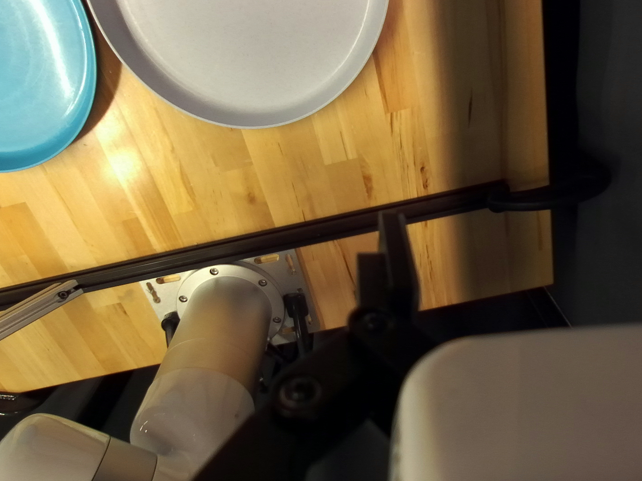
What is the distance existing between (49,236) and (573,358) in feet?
1.889

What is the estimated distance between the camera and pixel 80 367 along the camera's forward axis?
24.98 inches

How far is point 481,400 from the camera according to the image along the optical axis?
6.7 centimetres

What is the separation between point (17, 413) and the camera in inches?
27.61

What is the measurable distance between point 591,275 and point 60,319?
0.682 metres

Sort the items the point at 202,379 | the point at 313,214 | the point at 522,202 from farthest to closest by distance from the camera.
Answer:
the point at 313,214 → the point at 522,202 → the point at 202,379

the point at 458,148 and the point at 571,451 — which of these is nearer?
the point at 571,451

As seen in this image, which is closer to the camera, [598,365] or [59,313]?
[598,365]

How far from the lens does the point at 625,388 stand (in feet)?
0.217

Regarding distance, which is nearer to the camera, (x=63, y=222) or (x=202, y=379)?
(x=202, y=379)

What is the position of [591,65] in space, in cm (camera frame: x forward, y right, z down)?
(50.7, 29.9, -19.3)

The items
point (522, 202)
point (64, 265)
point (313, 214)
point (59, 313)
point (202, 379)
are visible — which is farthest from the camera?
point (59, 313)

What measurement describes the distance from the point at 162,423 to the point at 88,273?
24.4cm

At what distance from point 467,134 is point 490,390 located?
43.6 cm

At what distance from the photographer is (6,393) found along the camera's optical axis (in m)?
0.660

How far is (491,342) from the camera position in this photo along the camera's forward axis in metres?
0.076

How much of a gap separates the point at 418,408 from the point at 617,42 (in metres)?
0.525

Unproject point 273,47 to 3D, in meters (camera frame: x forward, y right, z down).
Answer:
(0.429, -0.042, -0.175)

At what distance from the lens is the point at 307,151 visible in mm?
481

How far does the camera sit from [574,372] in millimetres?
69

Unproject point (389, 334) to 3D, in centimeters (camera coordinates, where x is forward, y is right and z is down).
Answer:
(9.9, 1.5, 2.0)

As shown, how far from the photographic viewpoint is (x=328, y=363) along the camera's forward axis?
0.100 m
